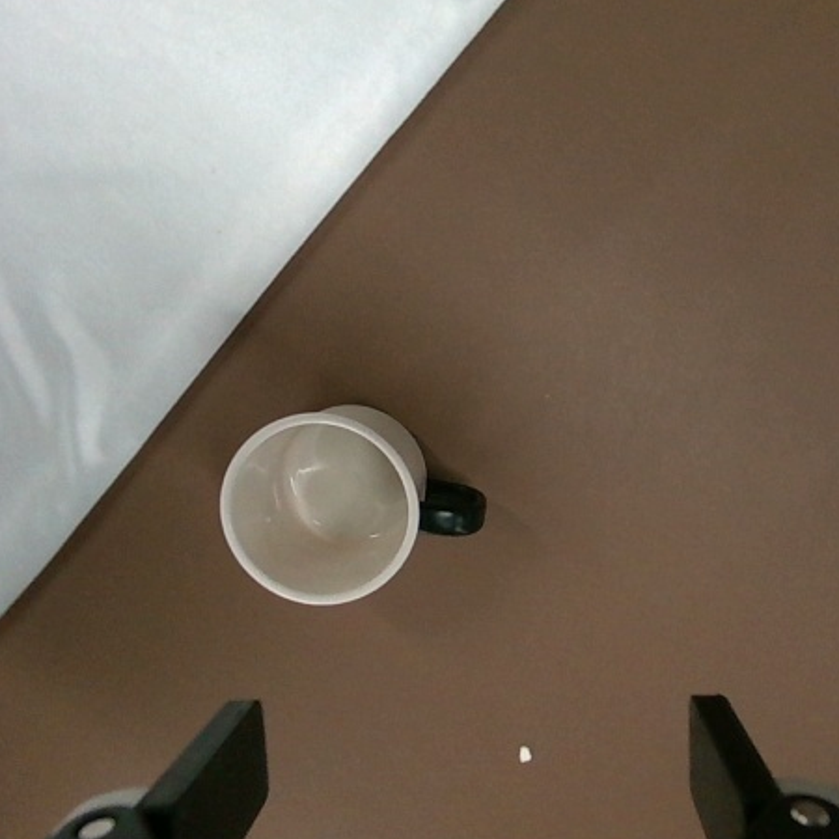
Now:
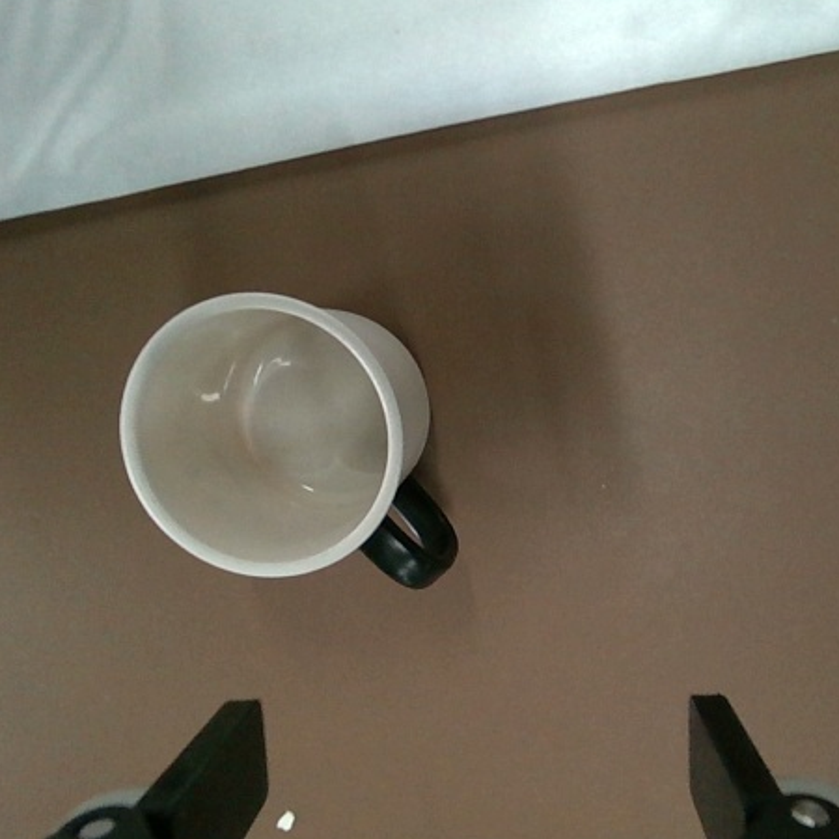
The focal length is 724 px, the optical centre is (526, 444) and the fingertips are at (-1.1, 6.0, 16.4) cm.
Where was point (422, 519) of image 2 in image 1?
[447, 493]
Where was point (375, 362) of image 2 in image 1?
[352, 421]
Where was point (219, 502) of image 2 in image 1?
[327, 574]
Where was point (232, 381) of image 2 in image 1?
[280, 501]
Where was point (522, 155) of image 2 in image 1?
[344, 243]
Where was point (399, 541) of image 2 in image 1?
[444, 511]
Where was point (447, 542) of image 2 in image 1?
[475, 496]
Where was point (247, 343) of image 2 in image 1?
[274, 473]
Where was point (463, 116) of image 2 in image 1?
[292, 249]
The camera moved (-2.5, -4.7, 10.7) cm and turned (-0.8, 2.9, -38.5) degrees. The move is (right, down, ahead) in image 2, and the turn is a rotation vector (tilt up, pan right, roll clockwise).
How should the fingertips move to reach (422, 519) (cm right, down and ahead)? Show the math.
In image 1: (447, 493)
Lens distortion: small
Corrected for the turn = (447, 493) rotated by (0.8, -2.9, 38.5) degrees = (402, 412)
Shift in y = 412 - 519 = -107 px
Pixels from centre = 412 - 444 = -32 px
Depth = (focal length * move down - pixels from centre * move ahead) / shift = (724 * (-4.7) - (-32) * 10.7) / (-107) = (-3402.8 - (-342.4)) / (-107) = -3060.4 / (-107) = 28.6 cm
Right of the camera = (x - centre x) * depth / focal length = (422 - 526) * 28.6 / 724 = -4.1 cm
Down from the camera = (y - centre y) * depth / focal length = (519 - 444) * 28.6 / 724 = 3.0 cm
From the fingertips = (right, down, depth) - fingertips = (-4.1, 3.0, 28.6) - (-1.1, 6.0, 16.4) = (-3.0, -3.0, 12.2) cm
Between the fingers? no
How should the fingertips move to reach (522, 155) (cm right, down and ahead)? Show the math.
In image 1: (344, 243)
Lens distortion: small
Corrected for the turn = (344, 243) rotated by (0.8, -2.9, 38.5) degrees = (478, 148)
Shift in x = 478 - 522 = -44 px
Pixels from centre = 478 - 526 = -48 px
Depth = (focal length * move right - pixels from centre * move ahead) / shift = (724 * (-2.5) - (-48) * 10.7) / (-44) = (-1810 - (-513.6)) / (-44) = -1296.4 / (-44) = 29.5 cm
Right of the camera = (x - centre x) * depth / focal length = (522 - 526) * 29.5 / 724 = -0.2 cm
Down from the camera = (y - centre y) * depth / focal length = (155 - 444) * 29.5 / 724 = -11.8 cm
From the fingertips = (right, down, depth) - fingertips = (-0.2, -11.8, 29.5) - (-1.1, 6.0, 16.4) = (0.9, -17.8, 13.1) cm
Between the fingers? no
